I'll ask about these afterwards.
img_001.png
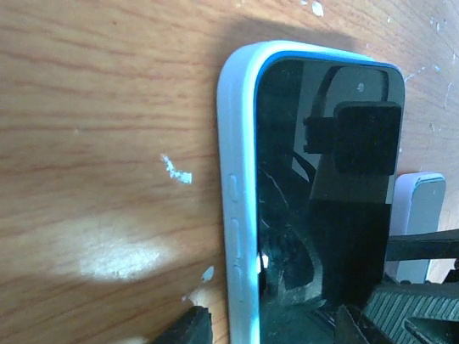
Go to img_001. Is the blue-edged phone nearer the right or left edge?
right

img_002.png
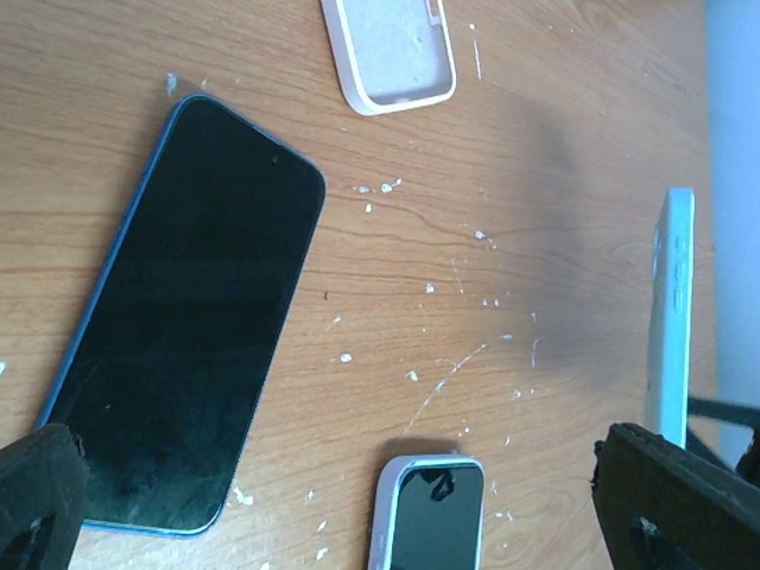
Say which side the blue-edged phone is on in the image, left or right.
right

